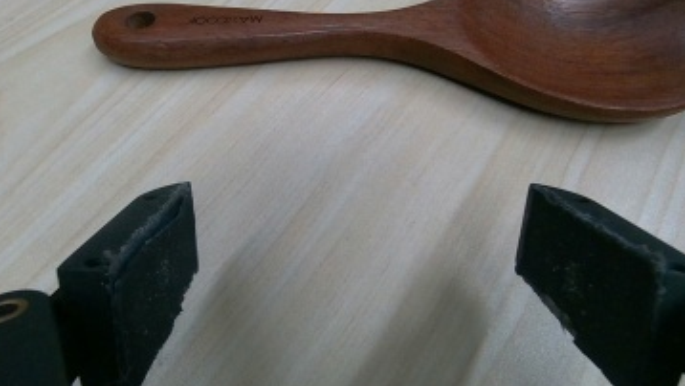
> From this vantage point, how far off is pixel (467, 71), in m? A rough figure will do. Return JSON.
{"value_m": 0.14}
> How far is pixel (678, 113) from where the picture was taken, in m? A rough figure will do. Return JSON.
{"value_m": 0.15}
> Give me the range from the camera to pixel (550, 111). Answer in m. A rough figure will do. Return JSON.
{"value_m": 0.14}
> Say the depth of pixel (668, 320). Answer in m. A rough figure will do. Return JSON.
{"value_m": 0.06}
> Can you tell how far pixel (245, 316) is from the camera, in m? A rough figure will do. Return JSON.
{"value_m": 0.11}
